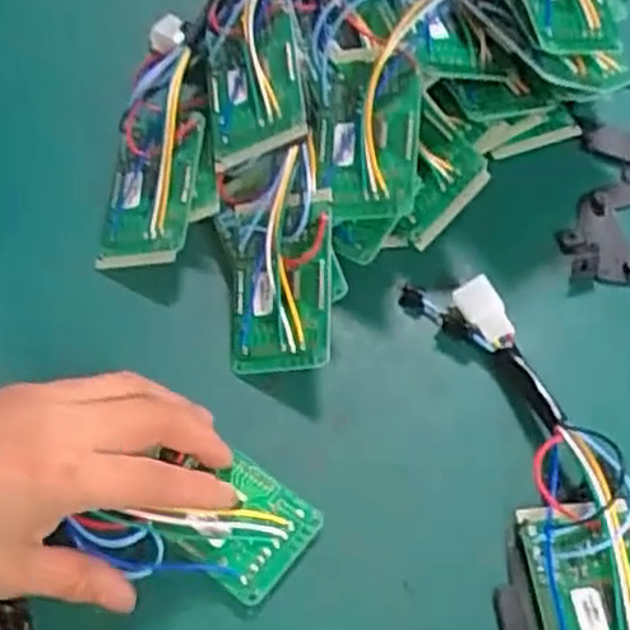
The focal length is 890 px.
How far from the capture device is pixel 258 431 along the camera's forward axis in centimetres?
39.8

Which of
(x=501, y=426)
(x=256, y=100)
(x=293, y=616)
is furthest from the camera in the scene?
(x=256, y=100)

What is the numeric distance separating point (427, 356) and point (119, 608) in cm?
18.0

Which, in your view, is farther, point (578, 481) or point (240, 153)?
point (240, 153)

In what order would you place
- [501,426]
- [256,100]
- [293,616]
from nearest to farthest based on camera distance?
[293,616] < [501,426] < [256,100]

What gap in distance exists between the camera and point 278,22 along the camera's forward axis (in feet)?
1.501

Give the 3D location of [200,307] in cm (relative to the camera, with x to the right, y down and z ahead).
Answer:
(-5.6, -0.3, 43.0)

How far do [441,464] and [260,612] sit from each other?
10.1 cm

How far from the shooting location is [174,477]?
0.335 m

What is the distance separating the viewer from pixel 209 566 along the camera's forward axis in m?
0.347

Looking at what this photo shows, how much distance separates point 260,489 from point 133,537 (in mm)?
58

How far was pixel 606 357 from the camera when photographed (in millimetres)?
421

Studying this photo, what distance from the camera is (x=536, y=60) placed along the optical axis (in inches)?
16.46

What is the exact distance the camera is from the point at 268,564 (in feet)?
1.152

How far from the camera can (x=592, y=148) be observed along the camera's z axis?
0.481m

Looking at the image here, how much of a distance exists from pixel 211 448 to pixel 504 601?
133mm

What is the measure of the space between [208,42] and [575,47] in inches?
6.90

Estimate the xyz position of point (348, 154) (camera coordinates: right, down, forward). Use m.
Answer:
(0.015, -0.073, 0.422)

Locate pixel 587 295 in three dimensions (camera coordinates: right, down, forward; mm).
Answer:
(130, -9, 437)

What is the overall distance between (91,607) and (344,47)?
285 mm

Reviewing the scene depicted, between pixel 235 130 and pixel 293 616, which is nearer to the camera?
pixel 293 616

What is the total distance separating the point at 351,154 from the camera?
1.386ft
